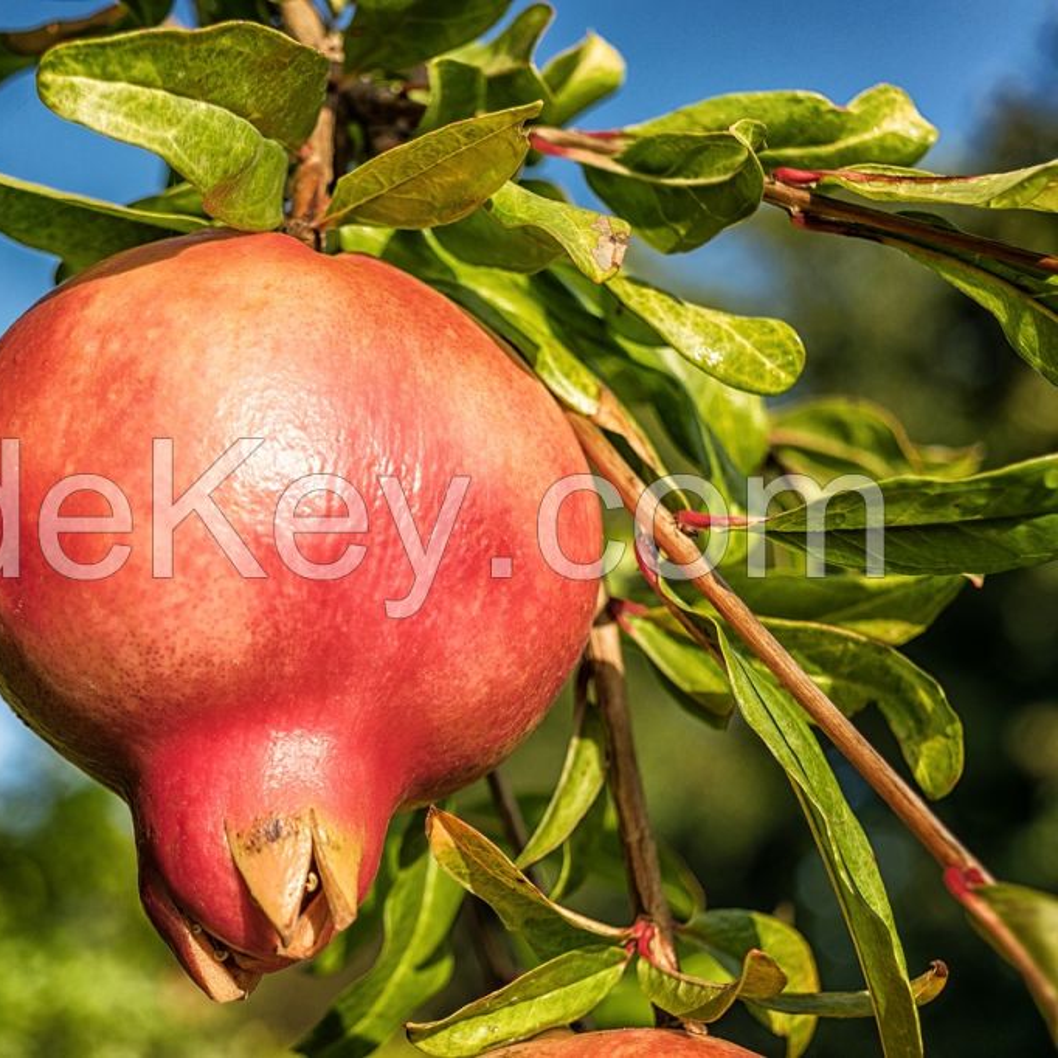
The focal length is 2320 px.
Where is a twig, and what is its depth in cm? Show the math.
Pixel: (781, 660)
Edge pixels: (571, 414), (984, 872)
Span in the image = √((984 − 571)² + (872 − 414)²) = 617 px
Real span ≈ 8.1 cm
Distance from the camera = focal length × real span / span in the image = 2320 × 8.1 / 617 = 30.5 cm
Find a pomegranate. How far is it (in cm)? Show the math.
Pixel: (266, 565)
Edge pixels: (202, 241), (323, 945)
Span in the image = √((323 − 202)² + (945 − 241)²) = 714 px
Real span ≈ 9.1 cm
Distance from the camera = focal length × real span / span in the image = 2320 × 9.1 / 714 = 29.6 cm
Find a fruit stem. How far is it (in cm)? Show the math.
Pixel: (632, 795)
Edge pixels: (602, 607), (684, 1027)
Span in the image = √((684 − 602)² + (1027 − 607)²) = 428 px
Real span ≈ 6.4 cm
Distance from the camera = focal length × real span / span in the image = 2320 × 6.4 / 428 = 34.7 cm
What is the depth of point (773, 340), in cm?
33.0
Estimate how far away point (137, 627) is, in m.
0.288
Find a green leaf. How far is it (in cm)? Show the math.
Pixel: (815, 126)
Edge pixels: (629, 129), (936, 132)
Span in the image = √((936 − 629)² + (132 − 129)²) = 307 px
Real span ≈ 4.8 cm
Distance from the camera = focal length × real span / span in the image = 2320 × 4.8 / 307 = 36.3 cm
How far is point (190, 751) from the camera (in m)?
0.296
